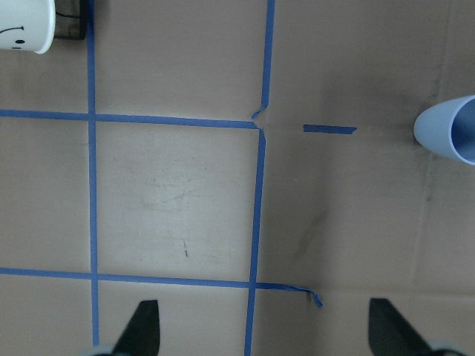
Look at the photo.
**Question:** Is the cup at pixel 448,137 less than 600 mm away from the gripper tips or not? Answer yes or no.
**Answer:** Yes

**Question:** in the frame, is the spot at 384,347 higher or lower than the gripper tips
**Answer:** Lower

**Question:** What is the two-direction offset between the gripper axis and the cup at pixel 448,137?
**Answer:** Right: 218 mm, then up: 80 mm

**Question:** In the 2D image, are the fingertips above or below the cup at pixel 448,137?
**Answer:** Below

